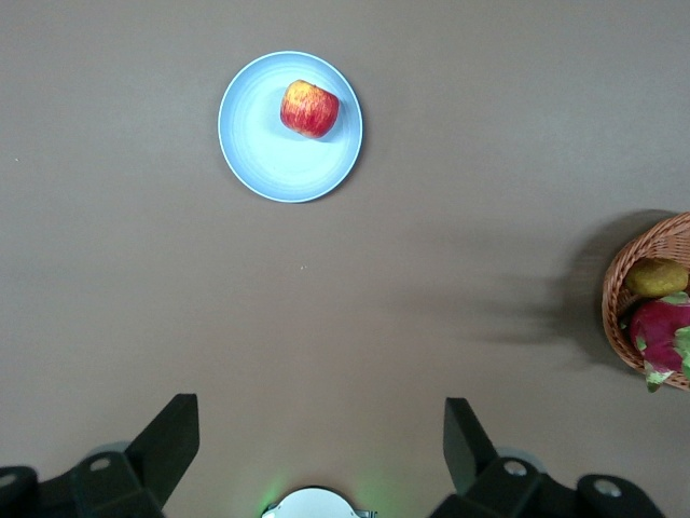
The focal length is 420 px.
**Not the length, the width: how wide is the plate?
A. 20.0 cm
B. 37.0 cm**
A

**Check whether the width of the apple is under 10 cm.
A. No
B. Yes**
B

**What is the depth value of the plate?
A. 161.5 cm
B. 265.4 cm
C. 59.9 cm
D. 98.3 cm**
C

**What depth would a depth sensor at the camera report for the brown wicker basket?
A. 56.6 cm
B. 114.8 cm**
A

